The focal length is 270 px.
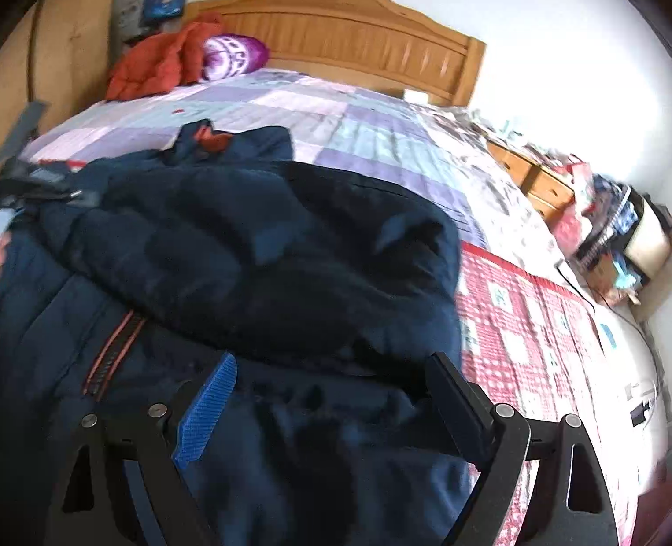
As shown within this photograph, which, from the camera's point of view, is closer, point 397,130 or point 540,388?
point 540,388

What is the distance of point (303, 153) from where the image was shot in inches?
18.14

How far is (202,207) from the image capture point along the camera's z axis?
0.193 m

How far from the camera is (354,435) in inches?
5.22

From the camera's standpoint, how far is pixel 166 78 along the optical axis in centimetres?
74.8

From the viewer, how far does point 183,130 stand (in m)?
0.337

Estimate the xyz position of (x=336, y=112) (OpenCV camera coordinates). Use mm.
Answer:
(3, -509, 757)

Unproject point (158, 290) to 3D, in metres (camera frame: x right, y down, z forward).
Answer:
(-0.128, 0.012, 0.166)

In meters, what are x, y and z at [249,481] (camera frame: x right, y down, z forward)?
(-0.044, 0.106, 0.103)

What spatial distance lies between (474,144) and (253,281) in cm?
117.5

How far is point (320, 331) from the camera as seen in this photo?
155mm

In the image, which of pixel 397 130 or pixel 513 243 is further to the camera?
pixel 397 130

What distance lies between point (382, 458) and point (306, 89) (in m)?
1.305

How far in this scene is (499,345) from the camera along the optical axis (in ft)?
0.797

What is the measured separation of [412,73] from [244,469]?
1.795m

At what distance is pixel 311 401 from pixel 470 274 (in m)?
0.261

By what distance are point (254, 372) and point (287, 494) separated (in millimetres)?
75

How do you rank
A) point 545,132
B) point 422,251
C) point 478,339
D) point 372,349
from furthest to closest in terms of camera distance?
1. point 545,132
2. point 478,339
3. point 422,251
4. point 372,349

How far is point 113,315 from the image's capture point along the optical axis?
15.5 cm

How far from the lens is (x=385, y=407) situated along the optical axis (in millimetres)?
148

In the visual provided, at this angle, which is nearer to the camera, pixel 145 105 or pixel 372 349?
pixel 372 349

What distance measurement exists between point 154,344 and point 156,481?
5.57 inches

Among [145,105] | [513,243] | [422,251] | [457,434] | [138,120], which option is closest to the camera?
[457,434]
